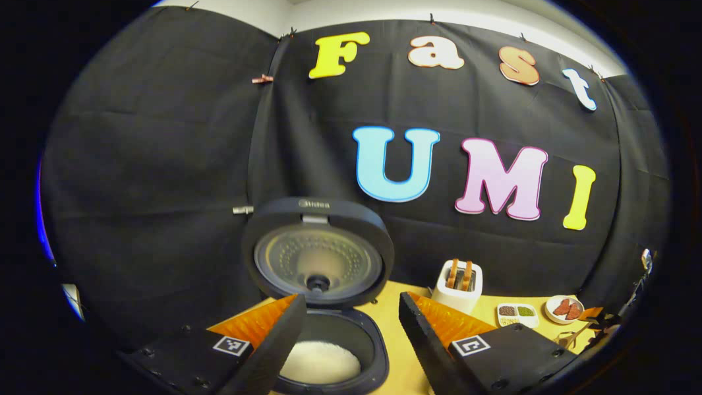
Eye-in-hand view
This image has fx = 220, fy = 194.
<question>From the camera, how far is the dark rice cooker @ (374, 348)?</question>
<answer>The dark rice cooker @ (374, 348) has a depth from the camera of 0.254 metres.</answer>
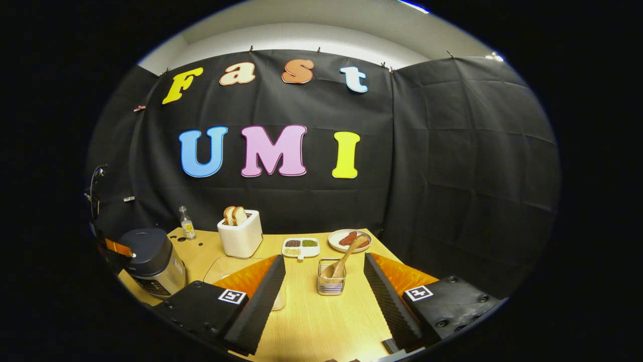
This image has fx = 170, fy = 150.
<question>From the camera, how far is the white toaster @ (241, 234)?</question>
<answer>The white toaster @ (241, 234) has a depth from the camera of 0.522 metres.</answer>
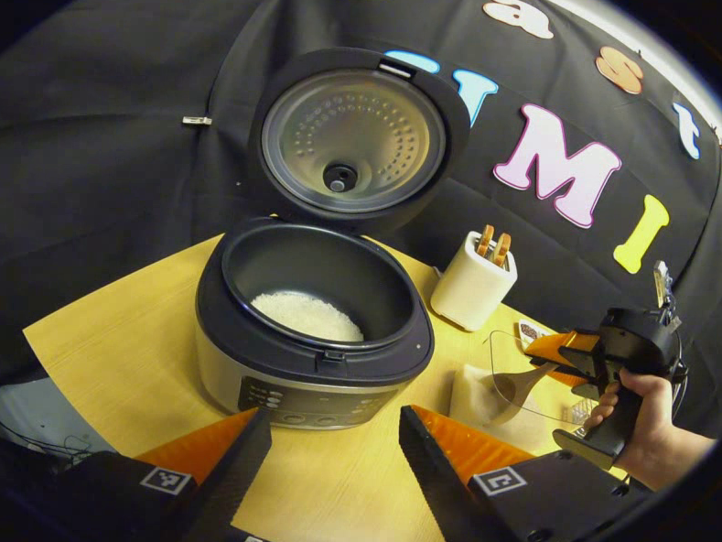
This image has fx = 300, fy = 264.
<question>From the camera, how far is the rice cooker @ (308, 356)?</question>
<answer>The rice cooker @ (308, 356) has a depth from the camera of 0.198 metres.</answer>
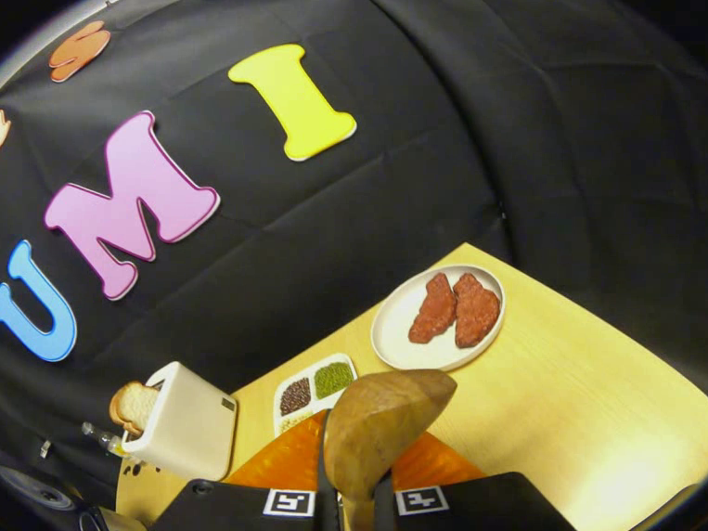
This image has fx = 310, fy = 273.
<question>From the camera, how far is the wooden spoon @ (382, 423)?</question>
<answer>The wooden spoon @ (382, 423) has a depth from the camera of 0.067 metres.</answer>
